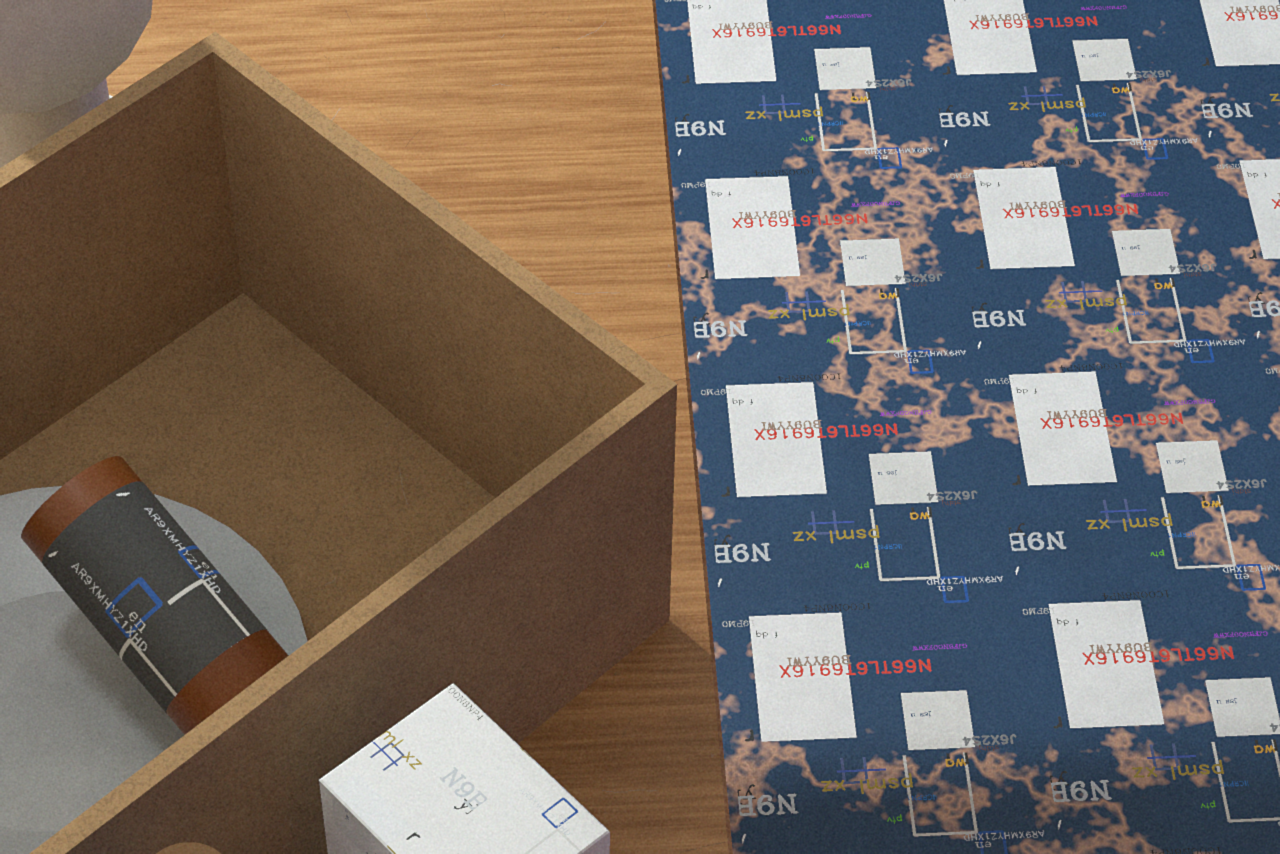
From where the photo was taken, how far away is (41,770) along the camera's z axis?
1422 mm

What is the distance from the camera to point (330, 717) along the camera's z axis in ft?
4.26

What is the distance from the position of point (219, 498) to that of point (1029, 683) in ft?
2.89

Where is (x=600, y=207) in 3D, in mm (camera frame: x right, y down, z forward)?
(-20, -113, 1652)

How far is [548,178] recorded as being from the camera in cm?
166.4

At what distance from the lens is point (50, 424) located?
1551 mm

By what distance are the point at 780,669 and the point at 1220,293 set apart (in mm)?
502

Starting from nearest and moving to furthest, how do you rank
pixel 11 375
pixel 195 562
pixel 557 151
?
pixel 195 562
pixel 11 375
pixel 557 151

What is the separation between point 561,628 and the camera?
4.617 feet

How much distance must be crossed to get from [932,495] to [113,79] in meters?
0.85

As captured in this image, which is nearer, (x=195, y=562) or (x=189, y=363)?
(x=195, y=562)

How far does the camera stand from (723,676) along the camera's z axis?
2.25 m

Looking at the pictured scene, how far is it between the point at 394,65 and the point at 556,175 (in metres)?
0.12

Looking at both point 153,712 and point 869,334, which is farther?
point 869,334

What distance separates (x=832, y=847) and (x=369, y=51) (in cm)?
71.3

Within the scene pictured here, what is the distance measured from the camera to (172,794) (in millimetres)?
1239

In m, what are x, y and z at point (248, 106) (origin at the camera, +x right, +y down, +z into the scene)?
(-0.181, -0.148, 1.484)

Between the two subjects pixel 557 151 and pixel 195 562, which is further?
pixel 557 151

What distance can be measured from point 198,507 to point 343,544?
73 millimetres

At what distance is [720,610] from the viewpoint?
229.0 centimetres

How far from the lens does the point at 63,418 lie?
1.55m

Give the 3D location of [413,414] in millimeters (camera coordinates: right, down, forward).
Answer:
(-109, -6, 1541)

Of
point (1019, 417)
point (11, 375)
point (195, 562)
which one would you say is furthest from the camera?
point (1019, 417)
